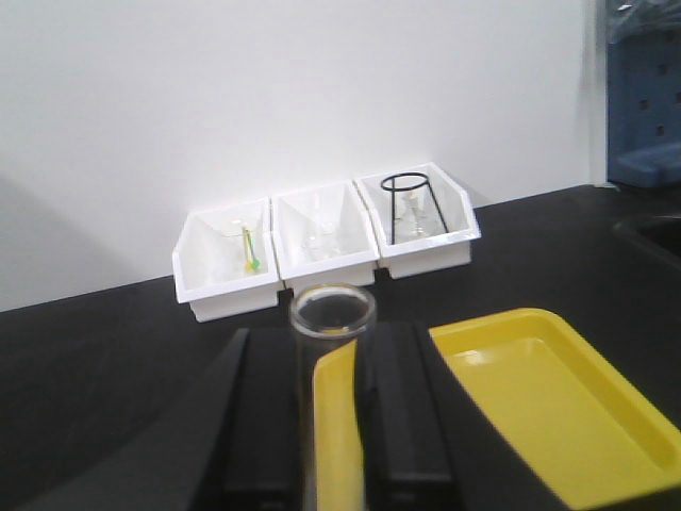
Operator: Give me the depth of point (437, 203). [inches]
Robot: 35.1 in
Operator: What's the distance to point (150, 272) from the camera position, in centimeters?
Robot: 99.6 cm
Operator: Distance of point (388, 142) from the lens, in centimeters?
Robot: 96.7 cm
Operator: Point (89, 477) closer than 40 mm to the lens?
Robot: nope
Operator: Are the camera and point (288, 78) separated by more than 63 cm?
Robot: yep
